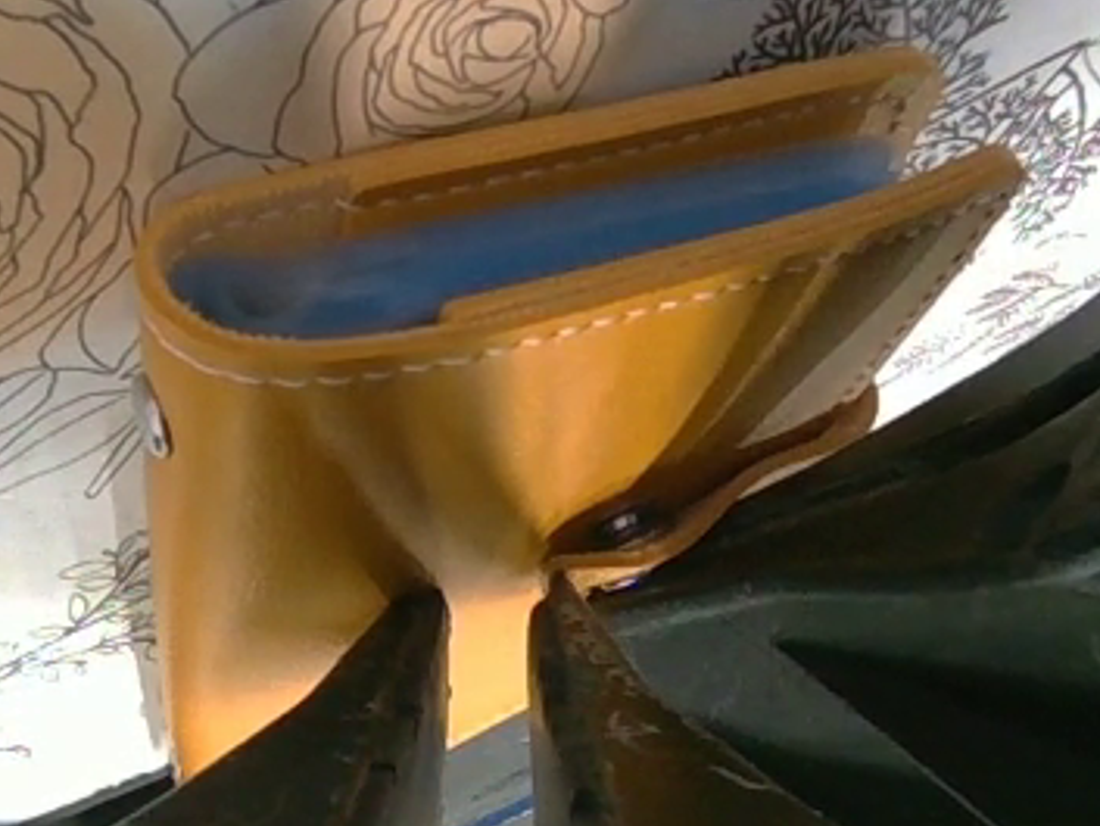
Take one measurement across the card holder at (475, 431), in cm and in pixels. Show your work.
True span ≈ 7.1 cm
Edges: (150, 499), (889, 349)
Span in the image = √((889 - 150)² + (499 - 349)²) = 754 px
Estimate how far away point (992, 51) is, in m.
0.134
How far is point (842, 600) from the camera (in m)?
0.119
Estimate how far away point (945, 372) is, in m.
0.205
